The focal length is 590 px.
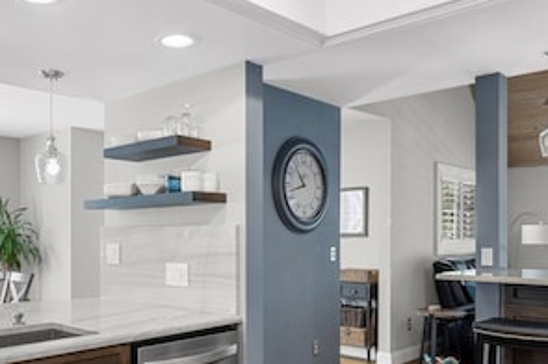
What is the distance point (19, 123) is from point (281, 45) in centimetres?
439

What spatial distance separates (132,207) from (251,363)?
3.49 feet

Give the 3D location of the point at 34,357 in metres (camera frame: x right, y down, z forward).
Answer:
(-0.85, 0.62, 1.97)

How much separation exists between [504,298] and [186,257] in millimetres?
1921

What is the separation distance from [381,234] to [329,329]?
1.37 metres

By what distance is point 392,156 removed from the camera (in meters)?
5.99

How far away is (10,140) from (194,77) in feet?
15.5

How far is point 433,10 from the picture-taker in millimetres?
2708

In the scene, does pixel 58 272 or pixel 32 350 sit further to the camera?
pixel 58 272

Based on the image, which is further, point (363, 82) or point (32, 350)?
point (363, 82)

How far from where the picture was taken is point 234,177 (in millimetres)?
3059

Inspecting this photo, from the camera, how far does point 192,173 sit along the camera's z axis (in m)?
3.03

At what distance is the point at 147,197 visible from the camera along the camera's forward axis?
311 cm

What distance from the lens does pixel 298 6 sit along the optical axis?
277 centimetres

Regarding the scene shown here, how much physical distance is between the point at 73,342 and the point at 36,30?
1.39 m

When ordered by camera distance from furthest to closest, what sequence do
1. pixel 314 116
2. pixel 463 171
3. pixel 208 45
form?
pixel 463 171 → pixel 314 116 → pixel 208 45

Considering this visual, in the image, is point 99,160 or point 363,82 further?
point 99,160

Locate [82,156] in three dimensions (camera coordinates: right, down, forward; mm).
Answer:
(-2222, -289, 6683)

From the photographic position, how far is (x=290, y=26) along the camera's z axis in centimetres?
275

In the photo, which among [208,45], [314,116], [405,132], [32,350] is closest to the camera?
[32,350]

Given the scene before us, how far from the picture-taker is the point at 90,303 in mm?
3180

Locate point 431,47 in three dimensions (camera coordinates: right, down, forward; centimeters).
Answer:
(78, -67, 322)

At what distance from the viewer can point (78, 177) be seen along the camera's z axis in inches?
261
